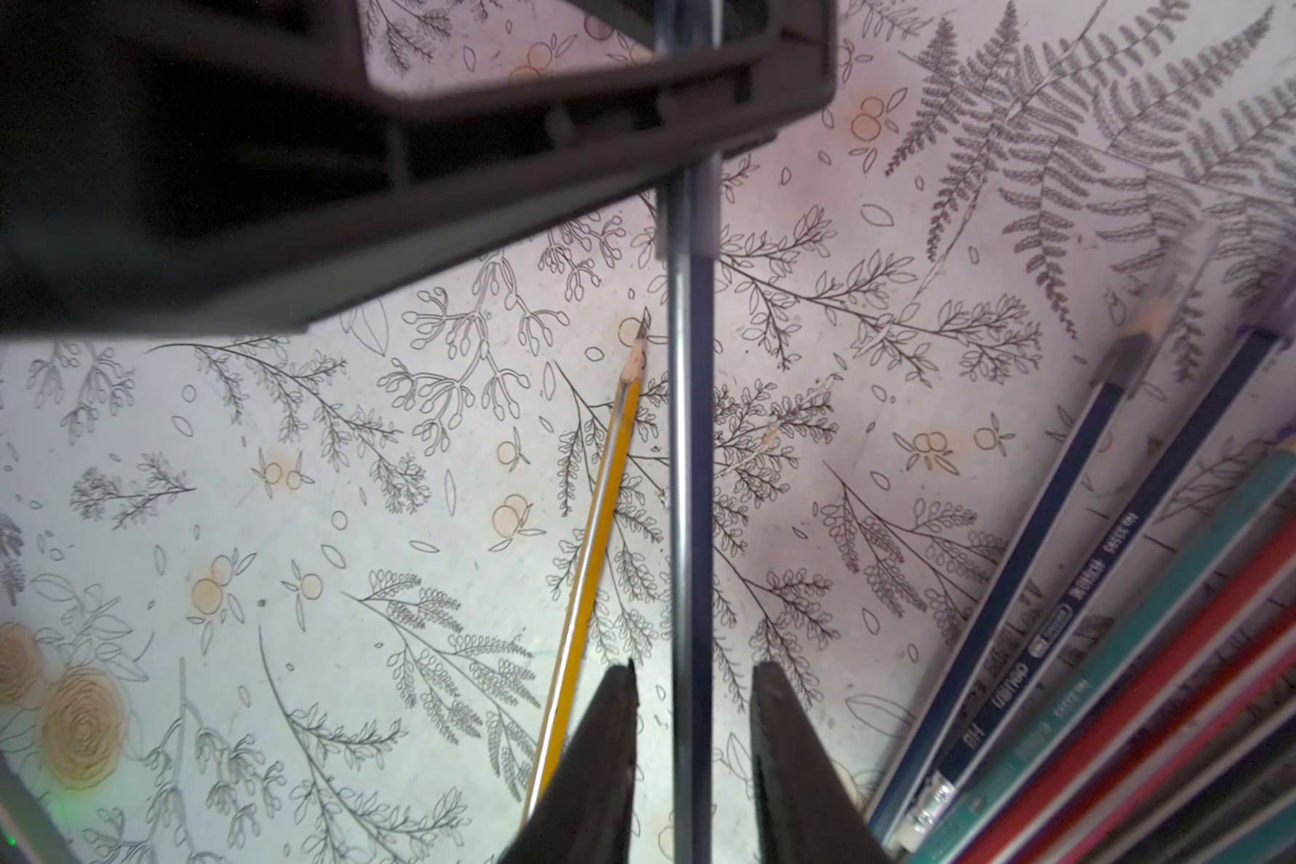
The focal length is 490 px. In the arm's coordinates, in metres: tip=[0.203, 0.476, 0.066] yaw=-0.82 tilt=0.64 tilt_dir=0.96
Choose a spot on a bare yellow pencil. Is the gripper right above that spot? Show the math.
Bare yellow pencil: at (599, 550)
Going straight down, the gripper lands at: (693, 700)
Offset right in the image ≈ -0.035 m
Offset up in the image ≈ 0.022 m
Image right, in the arm's axes = (cos(yaw), sin(yaw)) = (cos(-0.82), sin(-0.82)) = (0.682, -0.731)
Image up, in the arm's axes = (-sin(yaw), cos(yaw)) = (0.731, 0.682)
Move = offset right * image right + offset up * image up = -0.035 * (0.682, -0.731) + 0.022 * (0.731, 0.682) = (-0.008, 0.041) m
Target = tip + move = (0.203, 0.476) + (-0.008, 0.041) = (0.195, 0.517) m
Distance to move = sqrt((-0.008)^2 + 0.041^2) = 0.042 m
Lined up (within 0.02 m)? 0.042 >= 0.02, so no
